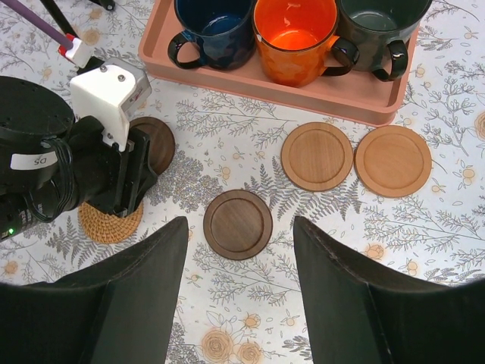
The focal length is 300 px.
(1) Which one, the dark brown coaster @ [238, 220] or the tray @ [356, 96], is closer to the gripper's fingertips?
Solution: the dark brown coaster
(2) Which of the two, the small woven coaster @ [107, 229] or the tan coaster @ [317, 155], is closer to the gripper's fingertips right now?
Solution: the tan coaster
